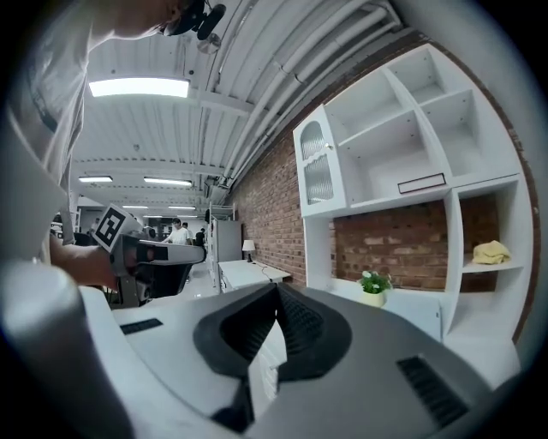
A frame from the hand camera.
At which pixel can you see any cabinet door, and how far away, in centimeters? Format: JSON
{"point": [318, 169], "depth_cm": 66}
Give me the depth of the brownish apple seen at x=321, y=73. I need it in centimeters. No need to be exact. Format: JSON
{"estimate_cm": null}
